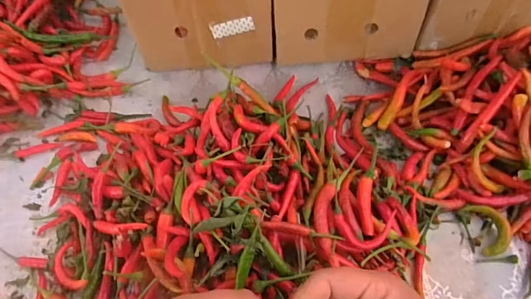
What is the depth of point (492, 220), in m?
0.326
